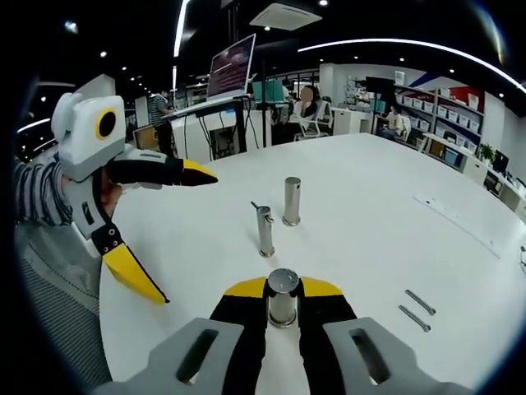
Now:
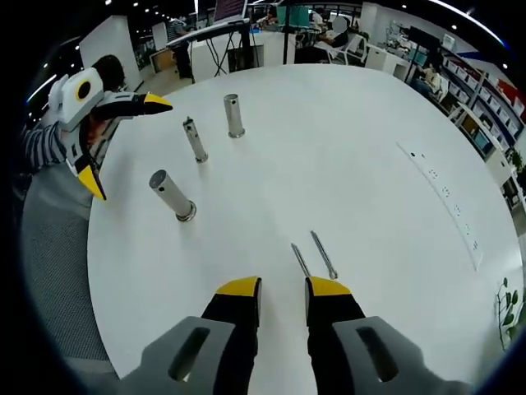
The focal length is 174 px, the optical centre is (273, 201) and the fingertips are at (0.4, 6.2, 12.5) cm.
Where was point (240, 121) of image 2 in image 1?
[297, 207]
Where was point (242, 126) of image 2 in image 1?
[297, 213]
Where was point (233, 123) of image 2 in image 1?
[291, 209]
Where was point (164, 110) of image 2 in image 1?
[207, 183]
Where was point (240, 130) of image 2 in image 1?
[296, 217]
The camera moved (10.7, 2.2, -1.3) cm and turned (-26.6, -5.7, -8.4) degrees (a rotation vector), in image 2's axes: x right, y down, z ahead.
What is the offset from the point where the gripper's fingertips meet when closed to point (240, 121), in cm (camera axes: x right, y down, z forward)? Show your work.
Same point in image 1: (297, 207)
Lens distortion: small
Without the rotation = (297, 207) rotated by (26.6, 5.7, 8.4) degrees = (324, 126)
Shift in x = 324 - 240 = 84 px
Pixels from centre = 324 - 273 = 51 px
Depth = (focal length * move right - pixels from centre * move ahead) / shift = (174 * 10.7 - 51 * (-1.3)) / 84 = (1861.8 - (-66.3)) / 84 = 1928.1 / 84 = 23.0 cm
Right of the camera ≈ -4.8 cm
Down from the camera ≈ -11.6 cm
Offset = (right, down, depth) - fingertips = (-4.8, -11.6, 23.0) - (0.4, 6.2, 12.5) = (-5.2, -17.8, 10.5) cm
Between the fingers? no
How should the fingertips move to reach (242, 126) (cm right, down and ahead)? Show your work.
Same point in image 1: (297, 213)
Lens distortion: small
Without the rotation = (297, 213) rotated by (26.6, 5.7, 8.4) degrees = (322, 133)
Shift in x = 322 - 242 = 80 px
Pixels from centre = 322 - 273 = 49 px
Depth = (focal length * move right - pixels from centre * move ahead) / shift = (174 * 10.7 - 49 * (-1.3)) / 80 = (1861.8 - (-63.7)) / 80 = 1925.5 / 80 = 24.1 cm
Right of the camera ≈ -4.7 cm
Down from the camera ≈ -11.2 cm
Offset = (right, down, depth) - fingertips = (-4.7, -11.2, 24.1) - (0.4, 6.2, 12.5) = (-5.1, -17.4, 11.6) cm
Between the fingers? no
